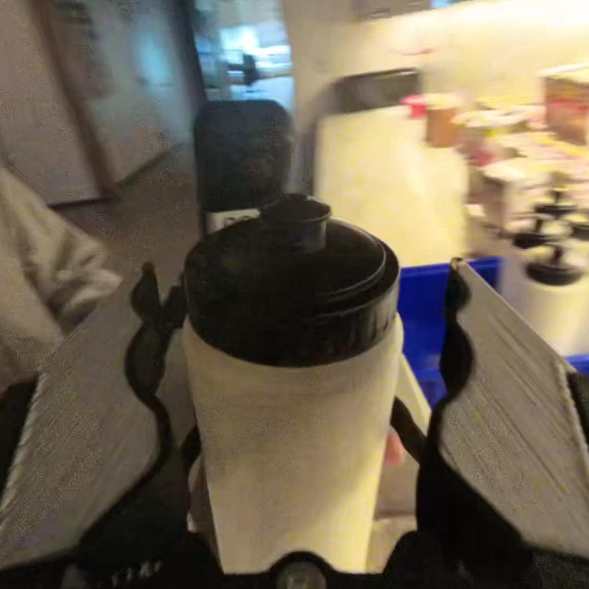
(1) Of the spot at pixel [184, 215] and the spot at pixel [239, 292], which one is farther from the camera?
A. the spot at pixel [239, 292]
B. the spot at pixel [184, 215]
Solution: B. the spot at pixel [184, 215]
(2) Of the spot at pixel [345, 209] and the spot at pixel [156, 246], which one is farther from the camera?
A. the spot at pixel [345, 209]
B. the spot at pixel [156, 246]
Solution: B. the spot at pixel [156, 246]
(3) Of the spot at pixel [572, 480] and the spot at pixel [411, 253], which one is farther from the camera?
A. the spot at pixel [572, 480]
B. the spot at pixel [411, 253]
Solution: B. the spot at pixel [411, 253]
